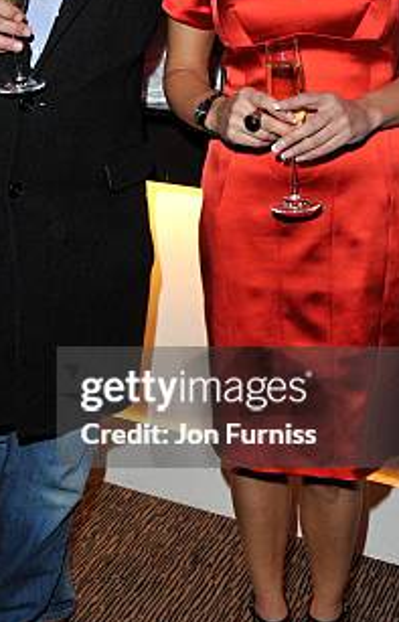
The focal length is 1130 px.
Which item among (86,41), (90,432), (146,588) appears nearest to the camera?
(86,41)

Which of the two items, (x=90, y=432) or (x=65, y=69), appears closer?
(x=65, y=69)

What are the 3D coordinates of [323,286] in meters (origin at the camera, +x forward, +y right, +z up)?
(2.02, 0.22, 0.04)

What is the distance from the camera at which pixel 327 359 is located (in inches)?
81.5

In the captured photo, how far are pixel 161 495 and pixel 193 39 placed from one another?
152cm

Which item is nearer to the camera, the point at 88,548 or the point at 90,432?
the point at 90,432

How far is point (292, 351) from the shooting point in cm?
208

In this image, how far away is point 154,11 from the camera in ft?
6.52

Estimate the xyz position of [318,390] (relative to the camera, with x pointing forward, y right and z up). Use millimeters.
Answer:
(2082, 217, -142)

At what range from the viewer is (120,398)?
223cm

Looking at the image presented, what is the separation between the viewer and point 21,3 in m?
1.74

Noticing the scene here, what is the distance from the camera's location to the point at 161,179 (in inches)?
98.9

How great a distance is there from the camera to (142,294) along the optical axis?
2.16 meters

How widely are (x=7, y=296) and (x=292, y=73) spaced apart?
0.66 metres

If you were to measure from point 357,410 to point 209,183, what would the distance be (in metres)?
0.50

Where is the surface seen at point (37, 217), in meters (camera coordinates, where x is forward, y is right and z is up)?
(1.98, -0.29, 0.16)

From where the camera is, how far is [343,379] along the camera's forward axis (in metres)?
2.07

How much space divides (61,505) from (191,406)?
0.97 m

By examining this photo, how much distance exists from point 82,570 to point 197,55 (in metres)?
1.38

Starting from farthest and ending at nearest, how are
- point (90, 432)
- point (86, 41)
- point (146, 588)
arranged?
point (146, 588) > point (90, 432) > point (86, 41)

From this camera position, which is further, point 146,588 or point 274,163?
point 146,588

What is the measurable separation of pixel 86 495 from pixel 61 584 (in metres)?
0.64

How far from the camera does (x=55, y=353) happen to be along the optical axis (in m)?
2.09
